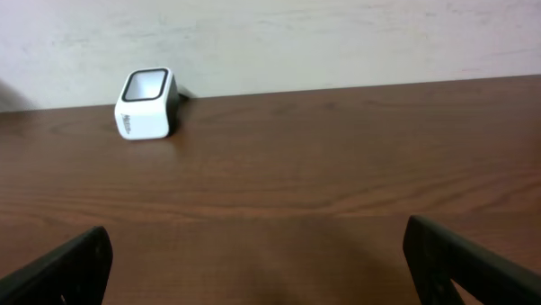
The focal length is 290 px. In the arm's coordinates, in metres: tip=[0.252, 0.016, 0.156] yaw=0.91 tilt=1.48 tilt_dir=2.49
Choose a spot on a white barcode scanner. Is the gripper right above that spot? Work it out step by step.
White barcode scanner: pixel (148, 102)
Spot straight below the gripper: below the image
Error right in the image ≈ -0.179 m
Error up in the image ≈ 0.372 m
Image right, in the arm's axes = (cos(yaw), sin(yaw)) = (cos(0.91), sin(0.91)) = (0.614, 0.790)
Image up, in the arm's axes = (-sin(yaw), cos(yaw)) = (-0.790, 0.614)
Move = error right * image right + error up * image up = -0.179 * (0.614, 0.790) + 0.372 * (-0.790, 0.614) = (-0.404, 0.087) m
Target = tip + move = (0.252, 0.016) + (-0.404, 0.087) = (-0.152, 0.103) m
Length of the move = sqrt((-0.404)^2 + 0.087^2) = 0.413 m
Lined up (within 0.02 m)? 0.413 >= 0.02, so no
